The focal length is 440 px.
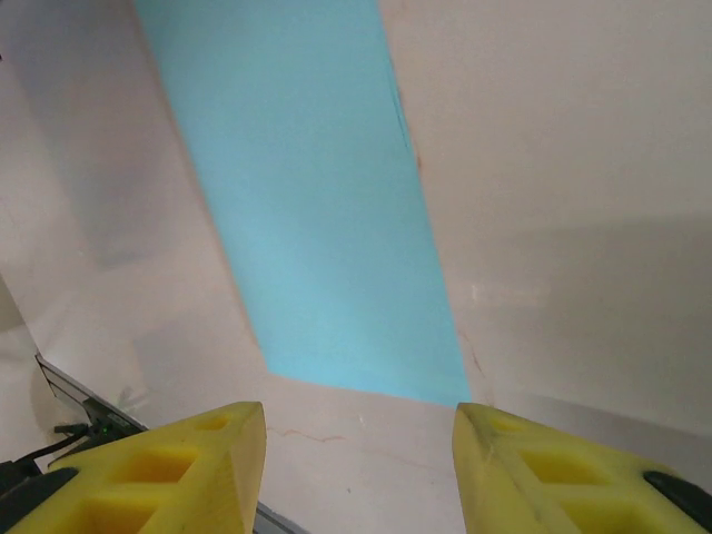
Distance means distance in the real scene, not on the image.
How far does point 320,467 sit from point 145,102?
0.592 feet

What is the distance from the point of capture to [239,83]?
0.141 m

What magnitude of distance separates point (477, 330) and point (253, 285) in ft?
0.327

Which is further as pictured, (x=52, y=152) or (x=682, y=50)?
(x=52, y=152)

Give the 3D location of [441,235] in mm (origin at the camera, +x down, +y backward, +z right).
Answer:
(-8, -114, 23)

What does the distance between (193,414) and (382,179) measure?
0.243 meters

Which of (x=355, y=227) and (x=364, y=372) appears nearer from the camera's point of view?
(x=355, y=227)

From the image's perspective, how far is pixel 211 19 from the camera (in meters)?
0.138

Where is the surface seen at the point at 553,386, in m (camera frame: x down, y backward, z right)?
(0.030, -0.110, 0.050)

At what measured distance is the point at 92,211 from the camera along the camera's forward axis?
0.269 m

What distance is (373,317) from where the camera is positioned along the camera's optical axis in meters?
0.143

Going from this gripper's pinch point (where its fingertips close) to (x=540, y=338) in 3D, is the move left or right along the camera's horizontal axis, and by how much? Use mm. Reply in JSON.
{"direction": "right", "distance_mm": 45}

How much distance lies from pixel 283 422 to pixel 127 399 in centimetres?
25.3

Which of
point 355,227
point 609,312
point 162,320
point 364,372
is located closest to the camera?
point 609,312

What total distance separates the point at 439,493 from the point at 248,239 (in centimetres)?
11.8

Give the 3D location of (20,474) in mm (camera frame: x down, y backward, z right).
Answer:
(178, -372, -286)

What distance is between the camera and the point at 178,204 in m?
0.197

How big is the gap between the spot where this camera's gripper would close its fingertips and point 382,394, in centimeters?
6.3

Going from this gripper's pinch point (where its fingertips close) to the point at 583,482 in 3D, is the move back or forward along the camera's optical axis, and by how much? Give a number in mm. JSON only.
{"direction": "back", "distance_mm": 24}

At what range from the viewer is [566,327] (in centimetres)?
10.2

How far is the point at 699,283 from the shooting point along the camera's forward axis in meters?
0.082

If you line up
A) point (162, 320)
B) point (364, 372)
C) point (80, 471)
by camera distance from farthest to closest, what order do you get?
1. point (162, 320)
2. point (364, 372)
3. point (80, 471)

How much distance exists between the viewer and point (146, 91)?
0.179 metres

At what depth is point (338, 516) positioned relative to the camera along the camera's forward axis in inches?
8.37

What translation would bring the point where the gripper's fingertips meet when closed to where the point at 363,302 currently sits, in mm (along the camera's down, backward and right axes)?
(-22, -49, 2)

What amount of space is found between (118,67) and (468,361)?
0.608 ft

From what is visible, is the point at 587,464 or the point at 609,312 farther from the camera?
the point at 609,312
